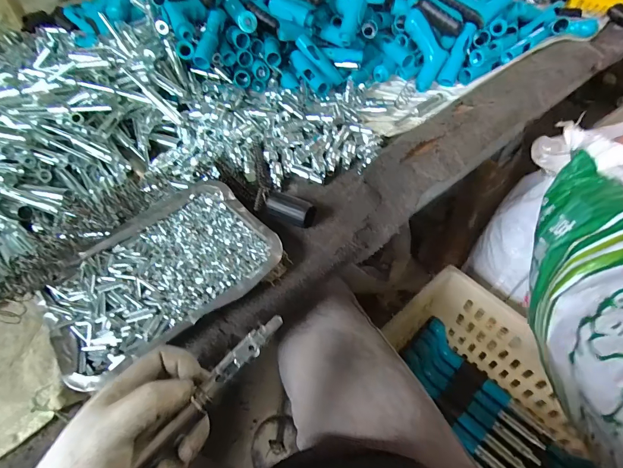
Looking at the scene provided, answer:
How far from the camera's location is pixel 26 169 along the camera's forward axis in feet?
1.692

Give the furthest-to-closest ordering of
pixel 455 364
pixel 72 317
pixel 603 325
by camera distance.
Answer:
1. pixel 455 364
2. pixel 72 317
3. pixel 603 325

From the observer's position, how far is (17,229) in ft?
1.514

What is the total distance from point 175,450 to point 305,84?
2.036ft

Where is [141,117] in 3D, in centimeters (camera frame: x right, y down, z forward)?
(-30.0, -20.6, 61.8)

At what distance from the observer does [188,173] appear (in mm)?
524

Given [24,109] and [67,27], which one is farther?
[67,27]

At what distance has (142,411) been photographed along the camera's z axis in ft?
0.753

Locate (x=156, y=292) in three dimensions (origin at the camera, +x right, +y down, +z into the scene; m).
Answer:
(-0.178, 0.067, 0.402)

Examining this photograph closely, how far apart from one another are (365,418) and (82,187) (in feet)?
1.685

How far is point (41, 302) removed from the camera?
0.391 metres

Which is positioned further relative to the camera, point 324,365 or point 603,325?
point 324,365

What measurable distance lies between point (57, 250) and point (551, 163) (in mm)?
762

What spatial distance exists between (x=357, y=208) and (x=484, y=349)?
536 millimetres

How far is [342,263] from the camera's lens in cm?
46.4

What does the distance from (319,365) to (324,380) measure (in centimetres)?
2.0

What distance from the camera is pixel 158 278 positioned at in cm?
41.6

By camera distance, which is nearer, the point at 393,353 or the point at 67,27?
the point at 393,353

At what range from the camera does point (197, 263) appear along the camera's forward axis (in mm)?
425

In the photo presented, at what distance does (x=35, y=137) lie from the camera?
0.519m

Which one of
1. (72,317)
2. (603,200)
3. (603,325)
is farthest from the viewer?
(603,200)

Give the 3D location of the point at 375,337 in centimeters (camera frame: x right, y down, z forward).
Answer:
(8.7, 14.0, 47.5)

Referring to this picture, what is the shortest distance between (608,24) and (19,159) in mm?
1258
